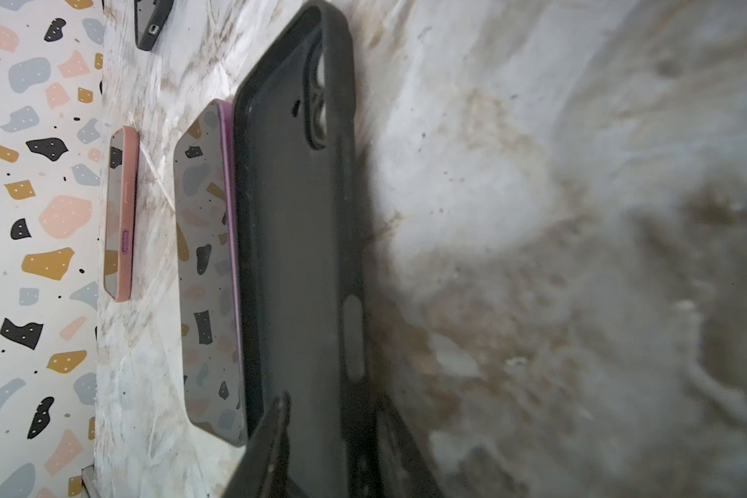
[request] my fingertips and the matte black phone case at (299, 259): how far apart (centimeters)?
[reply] I estimate 4.6 cm.
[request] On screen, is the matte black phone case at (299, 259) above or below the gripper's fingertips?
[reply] In the picture, the matte black phone case at (299, 259) is above the gripper's fingertips.
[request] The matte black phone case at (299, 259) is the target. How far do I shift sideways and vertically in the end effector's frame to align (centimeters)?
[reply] Move the gripper 1.0 cm to the left and 2.1 cm up.
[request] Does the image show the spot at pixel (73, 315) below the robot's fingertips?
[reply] No.
